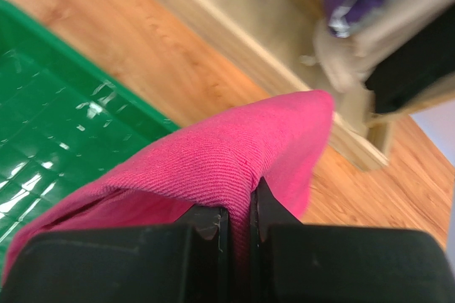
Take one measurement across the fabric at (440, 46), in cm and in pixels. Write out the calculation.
Physical span ≈ 5.6 cm
Edge pixels: (428, 25), (454, 70)
Span in pixels = √((454 - 428)² + (70 - 25)²) = 52 px
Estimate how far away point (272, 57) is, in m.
0.395
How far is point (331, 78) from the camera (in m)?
0.395
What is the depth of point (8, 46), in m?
0.271
